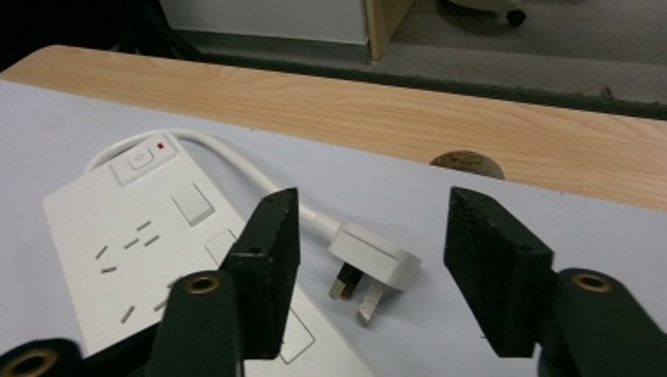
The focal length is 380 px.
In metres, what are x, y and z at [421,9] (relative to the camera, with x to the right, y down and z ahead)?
(0.387, -0.785, 1.659)

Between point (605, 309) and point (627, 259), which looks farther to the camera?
point (627, 259)

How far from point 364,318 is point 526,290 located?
10.5 cm

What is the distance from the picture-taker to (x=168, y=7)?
1.620 meters

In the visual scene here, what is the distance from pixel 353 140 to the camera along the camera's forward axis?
285mm

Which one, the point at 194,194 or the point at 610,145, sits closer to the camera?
the point at 194,194

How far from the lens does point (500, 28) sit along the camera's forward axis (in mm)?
1457

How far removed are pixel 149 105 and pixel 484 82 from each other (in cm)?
116.4

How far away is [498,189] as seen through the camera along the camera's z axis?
8.16 inches

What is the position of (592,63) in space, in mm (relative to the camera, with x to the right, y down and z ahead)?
(861, -415, 1237)

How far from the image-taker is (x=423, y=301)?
0.571ft

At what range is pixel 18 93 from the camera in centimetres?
37.4

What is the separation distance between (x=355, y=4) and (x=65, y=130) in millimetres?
1200

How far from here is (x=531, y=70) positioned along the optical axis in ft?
4.146

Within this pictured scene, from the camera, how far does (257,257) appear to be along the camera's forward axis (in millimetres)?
72

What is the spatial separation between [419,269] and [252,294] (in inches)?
5.06

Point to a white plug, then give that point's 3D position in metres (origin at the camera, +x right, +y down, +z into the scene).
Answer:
(374, 260), at (0.017, 0.030, 0.155)

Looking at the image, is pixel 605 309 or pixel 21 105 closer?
pixel 605 309
